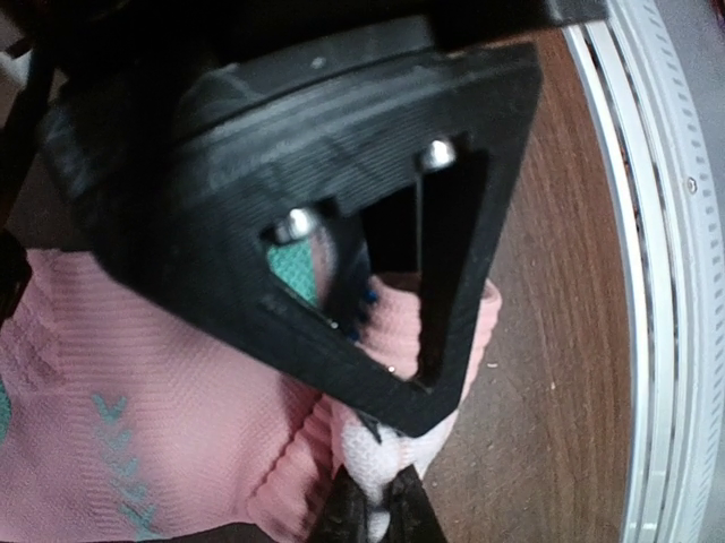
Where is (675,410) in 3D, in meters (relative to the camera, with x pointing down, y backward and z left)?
(0.077, -0.172, -0.183)

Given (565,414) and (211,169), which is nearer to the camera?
(211,169)

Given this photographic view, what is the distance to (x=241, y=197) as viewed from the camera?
3.7 centimetres

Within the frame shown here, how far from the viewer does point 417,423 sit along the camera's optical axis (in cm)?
8.2

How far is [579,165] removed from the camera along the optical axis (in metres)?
0.142

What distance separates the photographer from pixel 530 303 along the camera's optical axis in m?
0.133

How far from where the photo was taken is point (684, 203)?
169 mm

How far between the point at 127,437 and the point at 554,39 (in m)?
0.226

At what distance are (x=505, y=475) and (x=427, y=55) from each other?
14.6 centimetres

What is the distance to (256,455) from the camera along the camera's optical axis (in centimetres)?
9.4

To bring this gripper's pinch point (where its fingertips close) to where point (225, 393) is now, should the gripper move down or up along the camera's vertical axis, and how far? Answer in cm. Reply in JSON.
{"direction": "up", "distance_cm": 2.4}

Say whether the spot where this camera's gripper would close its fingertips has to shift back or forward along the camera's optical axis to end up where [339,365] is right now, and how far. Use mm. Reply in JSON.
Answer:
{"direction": "back", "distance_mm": 34}

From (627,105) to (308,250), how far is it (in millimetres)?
181

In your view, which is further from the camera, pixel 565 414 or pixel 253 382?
pixel 565 414

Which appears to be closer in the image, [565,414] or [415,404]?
[415,404]

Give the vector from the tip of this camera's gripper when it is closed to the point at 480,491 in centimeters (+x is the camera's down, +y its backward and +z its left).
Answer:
(2.7, -3.5, -4.1)

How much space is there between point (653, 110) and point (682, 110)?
43 mm

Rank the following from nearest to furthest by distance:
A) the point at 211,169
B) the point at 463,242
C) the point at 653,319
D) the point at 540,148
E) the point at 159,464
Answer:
1. the point at 211,169
2. the point at 463,242
3. the point at 159,464
4. the point at 540,148
5. the point at 653,319

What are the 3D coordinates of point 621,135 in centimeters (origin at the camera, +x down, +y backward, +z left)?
(-7.4, -15.3, -12.4)

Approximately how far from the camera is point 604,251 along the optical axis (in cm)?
14.7

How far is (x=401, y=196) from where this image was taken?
0.273 feet

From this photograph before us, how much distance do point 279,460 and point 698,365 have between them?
0.246 meters

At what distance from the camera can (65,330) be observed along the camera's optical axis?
0.260ft

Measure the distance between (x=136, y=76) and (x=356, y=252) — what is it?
0.085 meters

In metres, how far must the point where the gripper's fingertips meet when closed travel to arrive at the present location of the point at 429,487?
0.039

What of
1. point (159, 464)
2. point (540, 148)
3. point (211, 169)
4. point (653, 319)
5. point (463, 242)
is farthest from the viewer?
point (653, 319)

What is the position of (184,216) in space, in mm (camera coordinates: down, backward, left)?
(-7, -34, 19)
